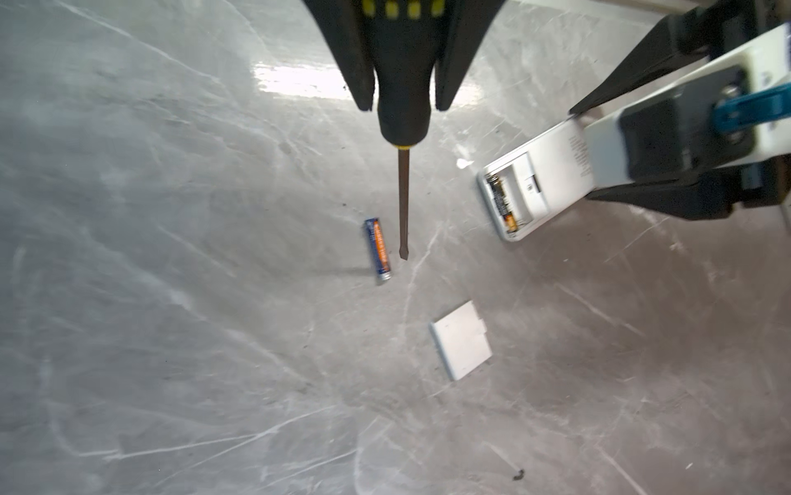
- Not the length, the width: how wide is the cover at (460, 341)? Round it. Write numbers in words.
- Two inches.
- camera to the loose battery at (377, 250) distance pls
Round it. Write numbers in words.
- Eight inches.
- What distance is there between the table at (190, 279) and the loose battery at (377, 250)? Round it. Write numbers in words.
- Five inches.
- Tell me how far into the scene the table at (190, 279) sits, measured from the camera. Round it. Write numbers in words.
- Seven inches.
